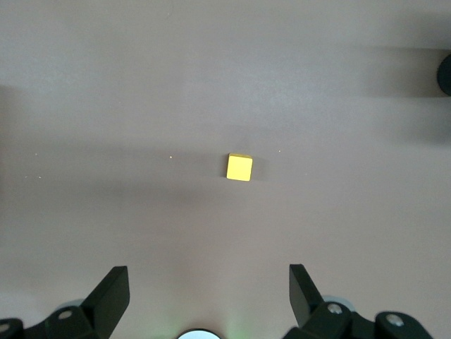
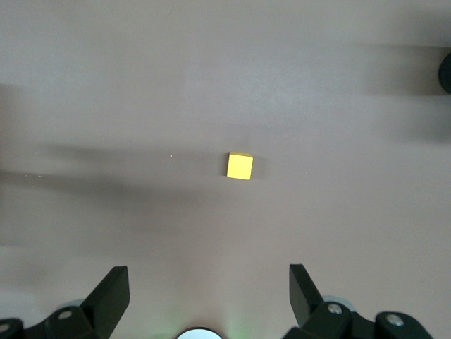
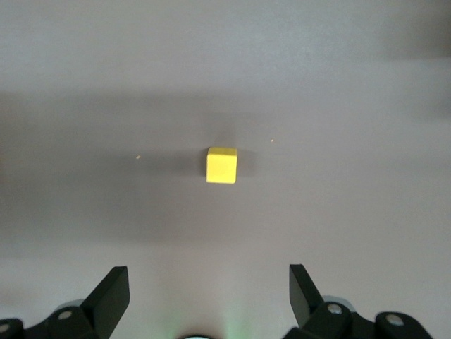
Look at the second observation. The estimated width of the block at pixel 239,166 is 0.051 m.
